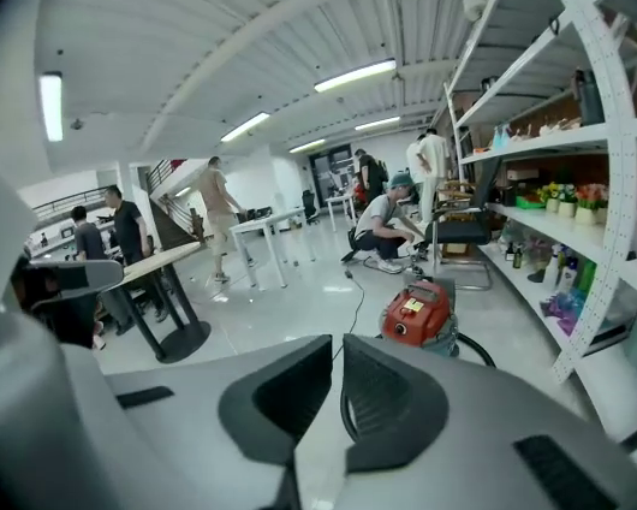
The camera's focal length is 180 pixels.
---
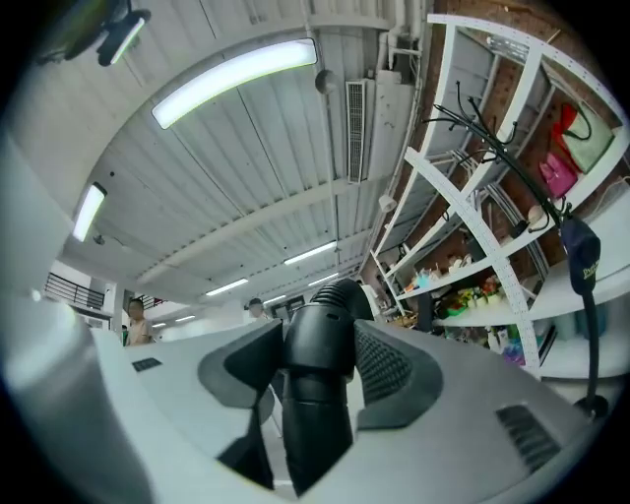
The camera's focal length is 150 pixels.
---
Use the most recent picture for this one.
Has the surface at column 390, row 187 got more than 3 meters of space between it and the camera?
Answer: No.
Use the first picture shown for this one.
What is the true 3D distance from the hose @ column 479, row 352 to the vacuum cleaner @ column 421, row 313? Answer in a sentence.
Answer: The estimated distance from the vacuum cleaner @ column 421, row 313 to the hose @ column 479, row 352 is 0.59 meters.
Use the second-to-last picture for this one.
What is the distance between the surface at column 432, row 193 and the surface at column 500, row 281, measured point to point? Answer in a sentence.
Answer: The distance from the surface at column 432, row 193 to the surface at column 500, row 281 is 2.12 meters.
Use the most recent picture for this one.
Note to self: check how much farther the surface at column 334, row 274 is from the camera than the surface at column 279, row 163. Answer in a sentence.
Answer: The depth gap between the surface at column 279, row 163 and the farther surface at column 334, row 274 is 4.11 meters.
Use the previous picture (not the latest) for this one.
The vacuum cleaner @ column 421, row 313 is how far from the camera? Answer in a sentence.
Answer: Looking through the camera, the vacuum cleaner @ column 421, row 313 is about 0.59 meters away.
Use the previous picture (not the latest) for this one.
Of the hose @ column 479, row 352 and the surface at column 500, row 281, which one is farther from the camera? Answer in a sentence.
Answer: Comparing how far the surface at column 500, row 281 and the hose @ column 479, row 352 are from the camera, the farther is the surface at column 500, row 281.
